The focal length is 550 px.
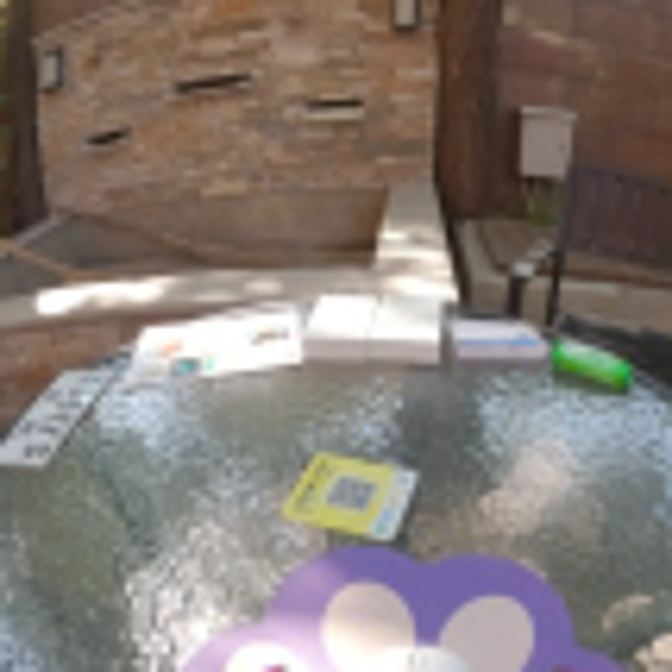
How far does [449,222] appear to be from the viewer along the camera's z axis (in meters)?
3.155

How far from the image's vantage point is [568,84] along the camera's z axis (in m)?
2.992

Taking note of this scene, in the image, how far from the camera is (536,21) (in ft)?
9.308

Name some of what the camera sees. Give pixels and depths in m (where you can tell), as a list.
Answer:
- brick wall (310, 59): 2.921 m
- round glass table (122, 562)
- stone bench (84, 310): 1.632 m
- small pale yellow-green block (348, 499): 0.411 m

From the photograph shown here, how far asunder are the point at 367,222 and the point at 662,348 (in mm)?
2226

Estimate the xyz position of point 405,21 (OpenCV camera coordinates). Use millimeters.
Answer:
(291, -1773, 2642)

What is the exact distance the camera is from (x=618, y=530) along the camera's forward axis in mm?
360

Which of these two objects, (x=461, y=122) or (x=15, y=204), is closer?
(x=461, y=122)

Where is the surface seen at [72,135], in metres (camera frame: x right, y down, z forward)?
(-1.815, -1.484, 3.249)

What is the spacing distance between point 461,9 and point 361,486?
9.680 ft

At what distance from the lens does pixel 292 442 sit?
48.4cm

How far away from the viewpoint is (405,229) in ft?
6.962

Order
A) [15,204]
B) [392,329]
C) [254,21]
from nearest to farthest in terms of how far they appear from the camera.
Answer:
[392,329], [254,21], [15,204]

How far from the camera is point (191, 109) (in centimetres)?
313.2

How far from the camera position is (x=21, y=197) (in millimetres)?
3368

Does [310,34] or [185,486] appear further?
[310,34]

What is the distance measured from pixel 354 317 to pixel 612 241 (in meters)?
1.068

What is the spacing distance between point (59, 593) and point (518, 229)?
2972 mm
